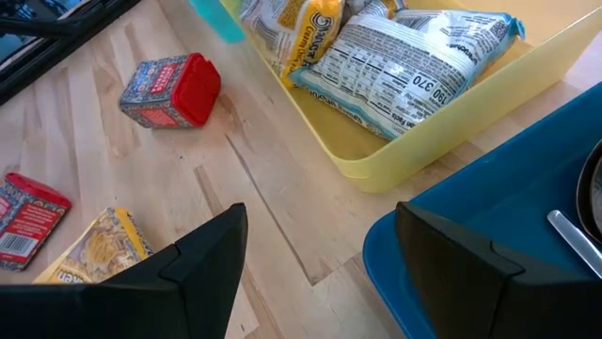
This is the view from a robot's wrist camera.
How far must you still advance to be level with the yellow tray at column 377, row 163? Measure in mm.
59 millimeters

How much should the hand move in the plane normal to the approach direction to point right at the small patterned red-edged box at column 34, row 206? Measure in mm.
left by 274 millimeters, down by 87 millimeters

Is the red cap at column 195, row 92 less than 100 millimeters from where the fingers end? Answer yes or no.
no

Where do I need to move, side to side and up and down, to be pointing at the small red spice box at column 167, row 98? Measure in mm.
left by 132 millimeters, up by 16 millimeters

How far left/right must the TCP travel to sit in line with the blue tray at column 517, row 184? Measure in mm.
right by 116 millimeters

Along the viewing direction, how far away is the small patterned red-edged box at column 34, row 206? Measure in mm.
301 millimeters

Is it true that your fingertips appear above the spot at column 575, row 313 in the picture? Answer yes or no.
yes

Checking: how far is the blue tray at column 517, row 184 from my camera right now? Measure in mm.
175 millimeters

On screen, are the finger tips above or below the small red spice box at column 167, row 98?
below

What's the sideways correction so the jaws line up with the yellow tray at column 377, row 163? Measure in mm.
right by 32 millimeters

